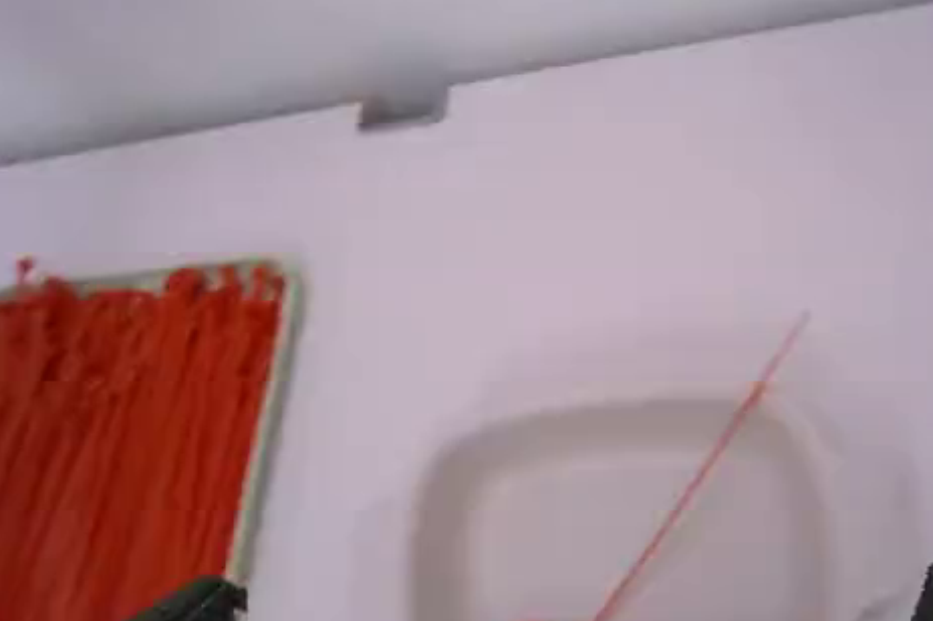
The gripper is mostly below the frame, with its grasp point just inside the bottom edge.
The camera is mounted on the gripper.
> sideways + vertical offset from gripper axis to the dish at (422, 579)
left: 71mm, down: 188mm
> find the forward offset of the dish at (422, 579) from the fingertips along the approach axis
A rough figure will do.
202mm
